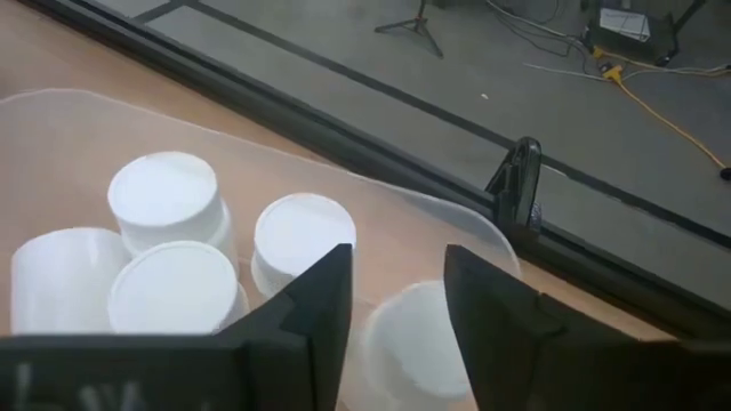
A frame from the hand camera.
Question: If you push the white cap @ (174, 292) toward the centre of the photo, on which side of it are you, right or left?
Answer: left

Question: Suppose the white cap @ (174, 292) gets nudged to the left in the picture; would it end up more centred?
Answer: no

